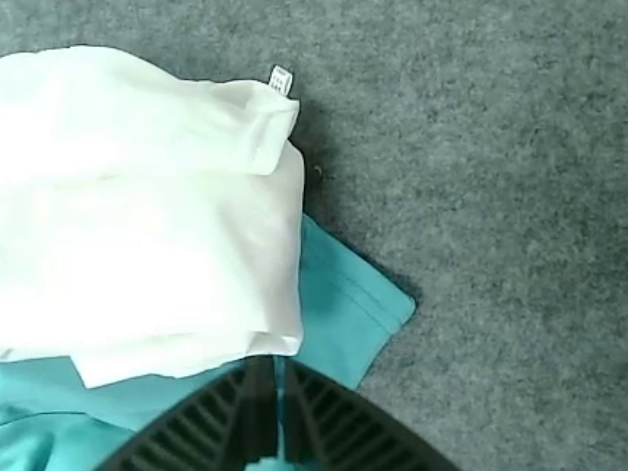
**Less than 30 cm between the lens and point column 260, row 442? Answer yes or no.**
Yes.

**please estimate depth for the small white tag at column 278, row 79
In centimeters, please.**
Around 28.6 cm.

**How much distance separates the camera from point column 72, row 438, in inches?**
Around 9.7 in.

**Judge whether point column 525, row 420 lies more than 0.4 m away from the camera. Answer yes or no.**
No.

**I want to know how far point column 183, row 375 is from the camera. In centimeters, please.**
Around 22.7 cm.

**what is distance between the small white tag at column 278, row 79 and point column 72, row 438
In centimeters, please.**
Around 16.6 cm.

